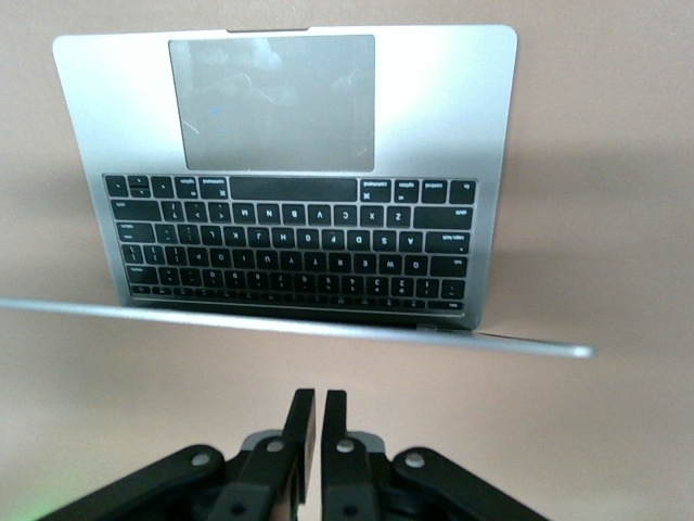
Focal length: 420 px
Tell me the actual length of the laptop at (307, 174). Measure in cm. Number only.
30.4
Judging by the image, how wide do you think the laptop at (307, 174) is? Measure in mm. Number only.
207
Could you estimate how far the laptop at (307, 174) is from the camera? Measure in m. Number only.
0.295
